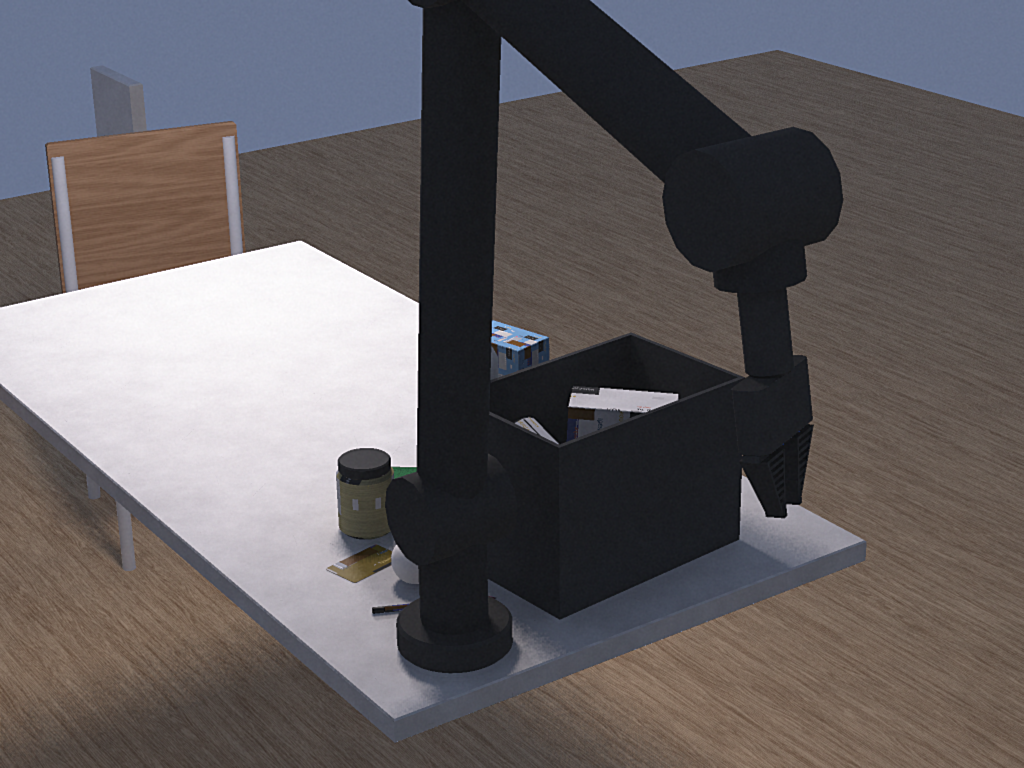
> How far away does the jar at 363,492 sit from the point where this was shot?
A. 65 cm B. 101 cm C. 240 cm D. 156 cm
C
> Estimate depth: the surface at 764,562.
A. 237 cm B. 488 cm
A
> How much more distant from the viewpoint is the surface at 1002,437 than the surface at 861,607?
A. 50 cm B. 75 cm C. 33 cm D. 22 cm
B
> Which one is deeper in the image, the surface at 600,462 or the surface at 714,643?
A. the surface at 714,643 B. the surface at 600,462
A
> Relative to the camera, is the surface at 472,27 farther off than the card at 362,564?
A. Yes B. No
B
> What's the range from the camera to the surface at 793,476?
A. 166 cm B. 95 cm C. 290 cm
A
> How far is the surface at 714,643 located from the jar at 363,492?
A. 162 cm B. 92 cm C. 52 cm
A
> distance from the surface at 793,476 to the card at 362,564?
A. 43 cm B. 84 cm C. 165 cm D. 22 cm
B
